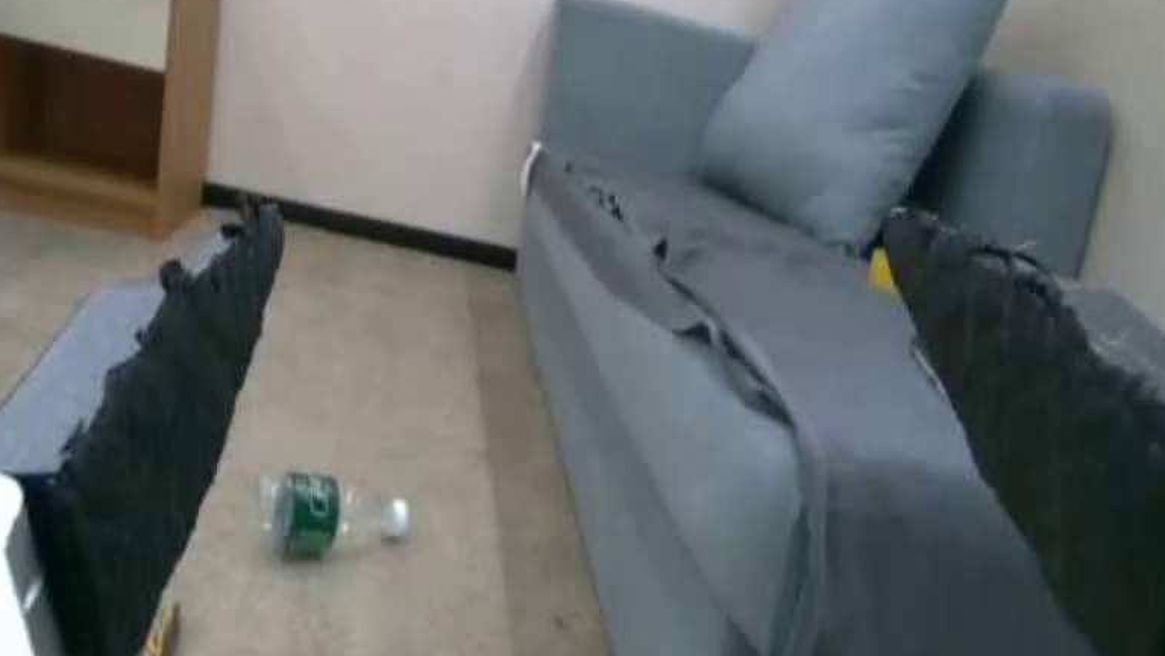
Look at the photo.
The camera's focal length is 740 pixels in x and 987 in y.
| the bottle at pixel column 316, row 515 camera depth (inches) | 31.3 |
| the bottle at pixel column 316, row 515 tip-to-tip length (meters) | 0.164 |
